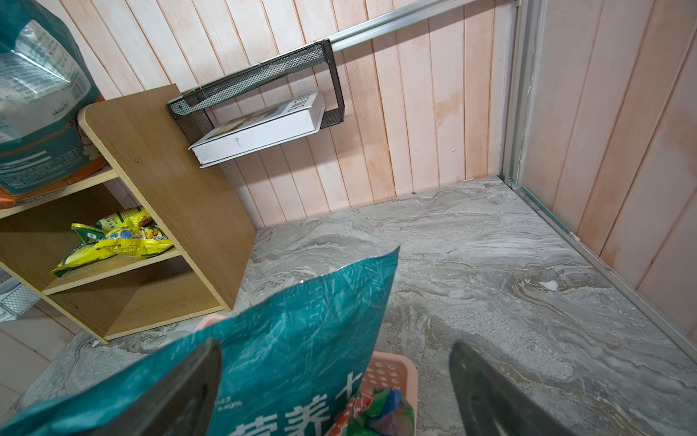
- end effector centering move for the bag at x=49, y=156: Left 37.3 cm, up 1.0 cm.
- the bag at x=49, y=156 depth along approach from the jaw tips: 24.8 cm.
